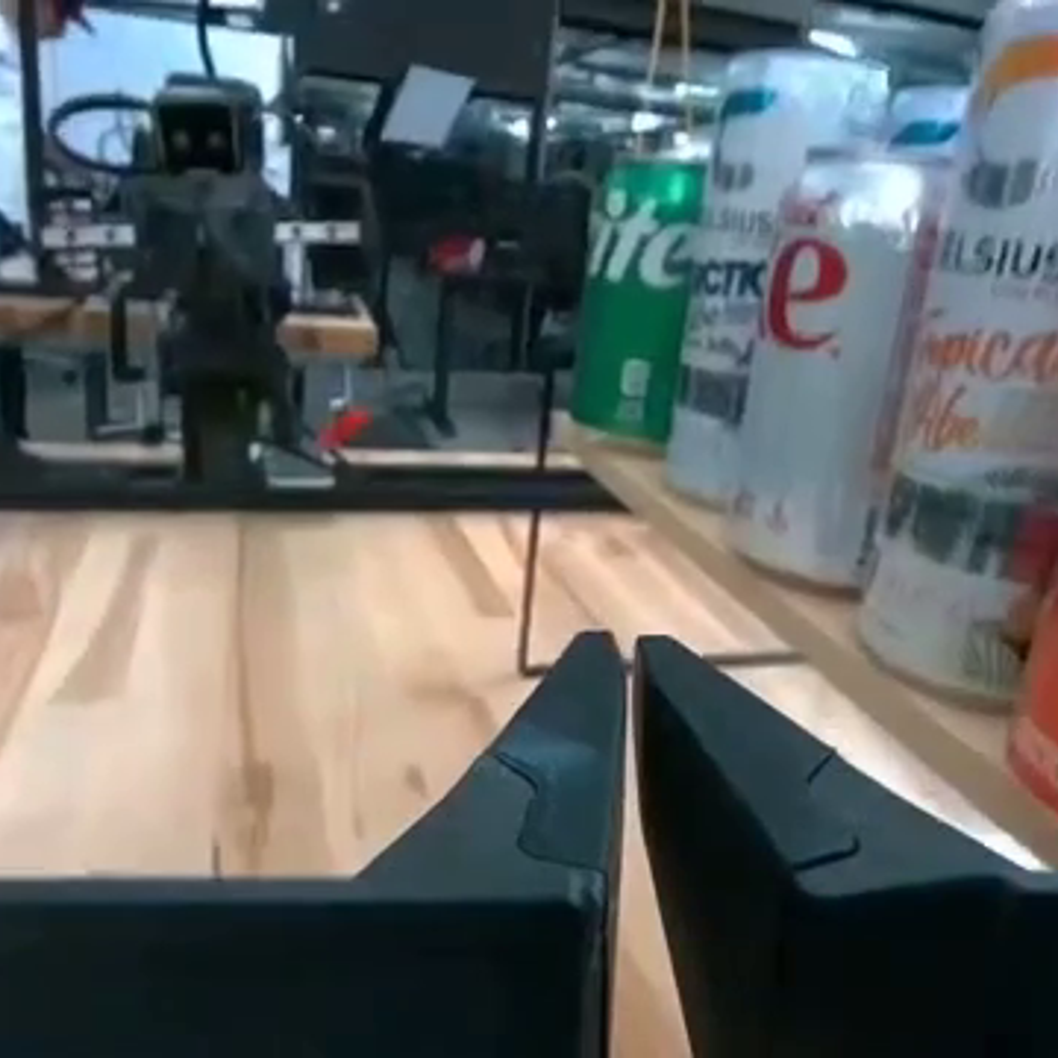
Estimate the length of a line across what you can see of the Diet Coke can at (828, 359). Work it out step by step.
Real span ~ 11.4 cm
Edges: (789, 570), (868, 151)
Span in pixels = sqrt((868 - 789)**2 + (570 - 151)**2) = 426 px
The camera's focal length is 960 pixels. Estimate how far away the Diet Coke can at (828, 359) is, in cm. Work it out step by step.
Depth = focal length * real span / span in pixels = 960 * 11.4 / 426 = 25.7 cm
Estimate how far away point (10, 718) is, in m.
0.43
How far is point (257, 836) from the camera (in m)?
0.37
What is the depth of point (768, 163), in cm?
31.1
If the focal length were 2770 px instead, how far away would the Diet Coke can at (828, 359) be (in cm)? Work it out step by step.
Depth = focal length * real span / span in pixels = 2770 * 11.4 / 426 = 74.1 cm
